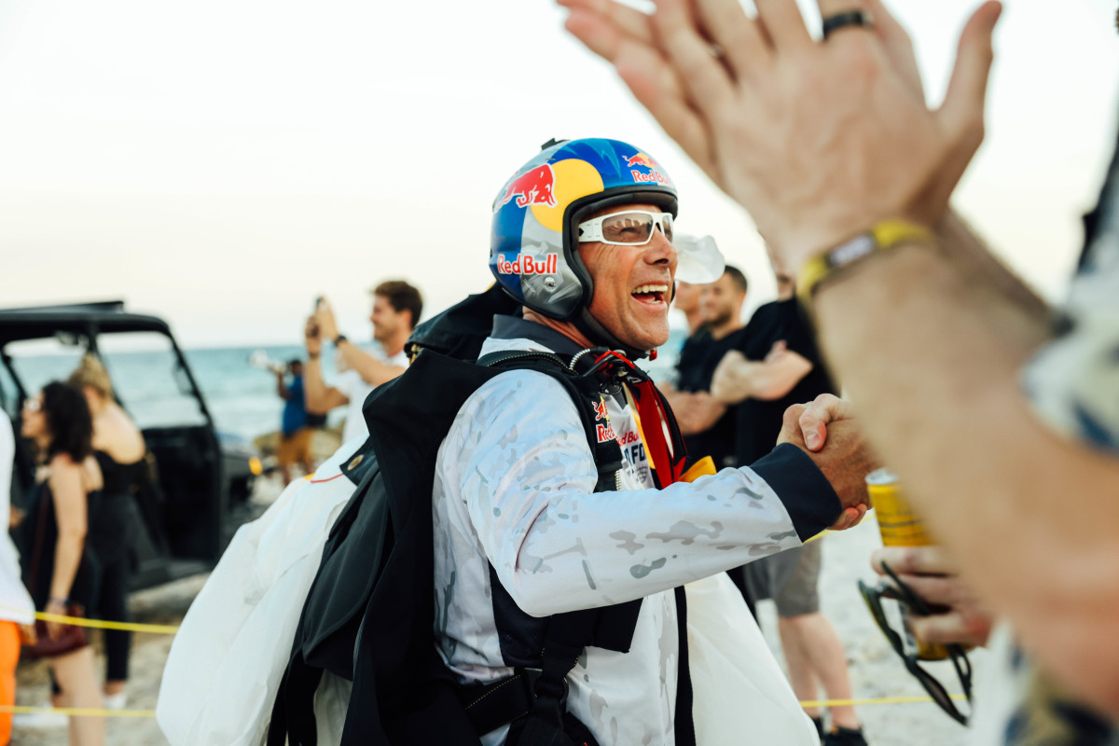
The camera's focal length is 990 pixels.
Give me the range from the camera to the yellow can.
76.2 cm
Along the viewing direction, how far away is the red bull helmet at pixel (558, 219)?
128.4 cm
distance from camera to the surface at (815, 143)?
55.3 cm
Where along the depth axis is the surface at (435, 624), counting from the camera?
117.7 cm
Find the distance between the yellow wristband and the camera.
53.2 cm
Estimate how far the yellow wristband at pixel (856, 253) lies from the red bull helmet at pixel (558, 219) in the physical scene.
78.1 cm
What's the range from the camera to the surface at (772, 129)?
56.6 cm
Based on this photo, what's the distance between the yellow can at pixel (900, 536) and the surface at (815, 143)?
35.1 cm
